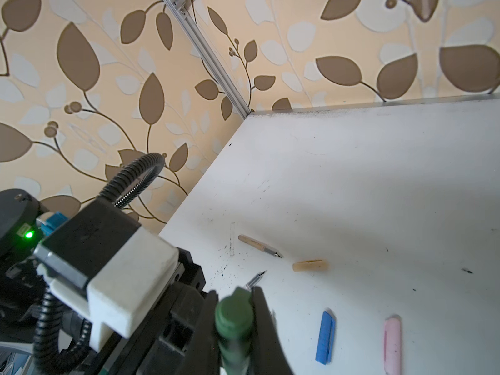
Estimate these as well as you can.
What distance is there between the tan pen at pixel column 244, row 238 and the green cap at pixel column 234, row 311, in centimeters? A rough figure will do. -> 41 centimeters.
Ranking the tan pen at pixel column 244, row 238 and the green cap by distance from the camera, which comes out farther? -> The tan pen.
